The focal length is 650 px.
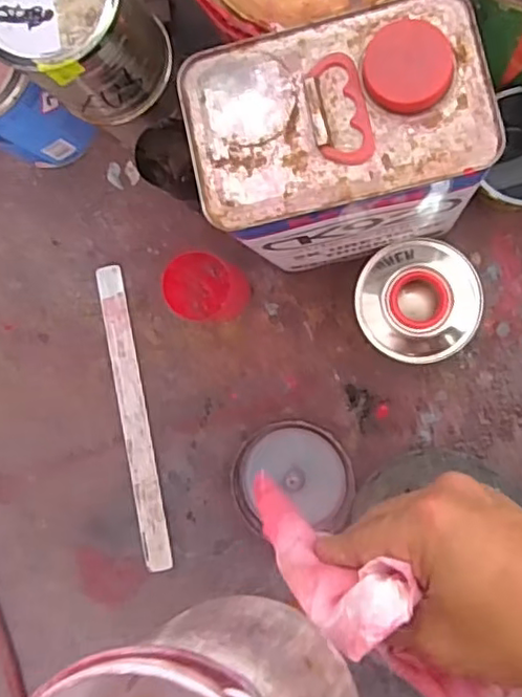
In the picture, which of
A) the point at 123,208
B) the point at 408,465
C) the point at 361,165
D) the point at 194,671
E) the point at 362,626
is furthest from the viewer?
the point at 123,208

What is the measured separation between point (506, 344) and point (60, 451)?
42.9 cm

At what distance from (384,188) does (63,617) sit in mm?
517

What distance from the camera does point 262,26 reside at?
0.395m

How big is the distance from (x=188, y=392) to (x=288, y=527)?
0.264m

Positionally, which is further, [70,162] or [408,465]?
[70,162]

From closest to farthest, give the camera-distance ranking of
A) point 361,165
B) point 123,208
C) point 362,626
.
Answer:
1. point 362,626
2. point 361,165
3. point 123,208

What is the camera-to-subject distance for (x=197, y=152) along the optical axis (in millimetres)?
364

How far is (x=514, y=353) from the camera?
22.26 inches

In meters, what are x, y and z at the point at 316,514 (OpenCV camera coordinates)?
(0.050, 0.145, 0.593)

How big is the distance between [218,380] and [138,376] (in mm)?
77

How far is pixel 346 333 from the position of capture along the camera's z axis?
23.35 inches

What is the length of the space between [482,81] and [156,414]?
1.375 feet

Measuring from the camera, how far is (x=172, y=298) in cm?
52.2

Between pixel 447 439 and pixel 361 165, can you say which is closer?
pixel 361 165

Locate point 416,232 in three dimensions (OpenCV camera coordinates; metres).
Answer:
(0.123, -0.092, 0.504)

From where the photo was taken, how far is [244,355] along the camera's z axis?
0.612 metres

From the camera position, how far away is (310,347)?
1.970ft

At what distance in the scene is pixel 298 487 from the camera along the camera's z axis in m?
0.583

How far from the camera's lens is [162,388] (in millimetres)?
626

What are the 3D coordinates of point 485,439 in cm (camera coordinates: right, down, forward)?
(19.8, 7.9, 57.3)

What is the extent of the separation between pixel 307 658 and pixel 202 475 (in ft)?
1.325

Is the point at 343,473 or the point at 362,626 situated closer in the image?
the point at 362,626
